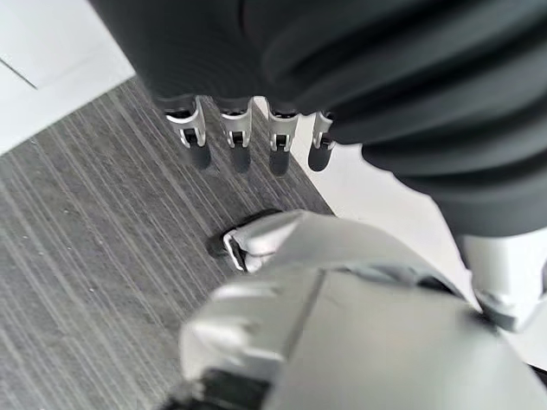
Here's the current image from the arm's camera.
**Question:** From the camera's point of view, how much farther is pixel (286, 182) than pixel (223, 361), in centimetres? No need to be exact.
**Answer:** 56 cm.

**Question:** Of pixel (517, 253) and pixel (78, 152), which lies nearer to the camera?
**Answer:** Pixel (517, 253).

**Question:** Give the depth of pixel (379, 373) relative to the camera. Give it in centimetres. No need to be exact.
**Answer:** 9 cm.

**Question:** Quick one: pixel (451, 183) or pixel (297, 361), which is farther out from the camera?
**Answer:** Pixel (297, 361).

